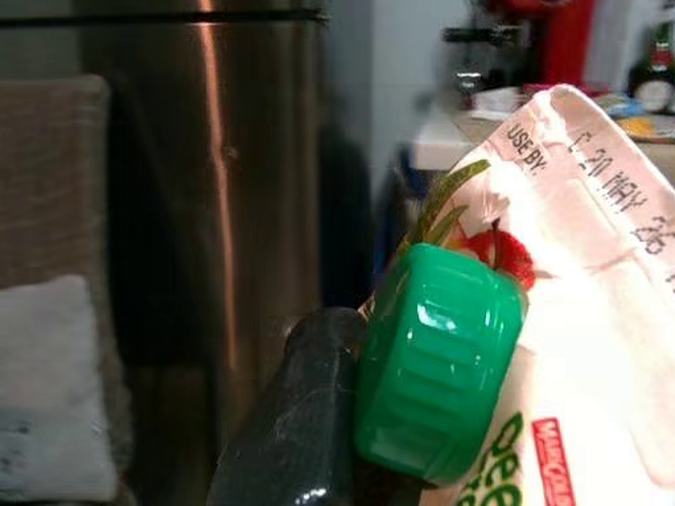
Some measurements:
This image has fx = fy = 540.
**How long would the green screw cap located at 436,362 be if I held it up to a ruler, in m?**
0.028 meters.

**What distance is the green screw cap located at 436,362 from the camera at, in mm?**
62 millimeters.

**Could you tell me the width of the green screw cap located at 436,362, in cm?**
1.8 centimeters.

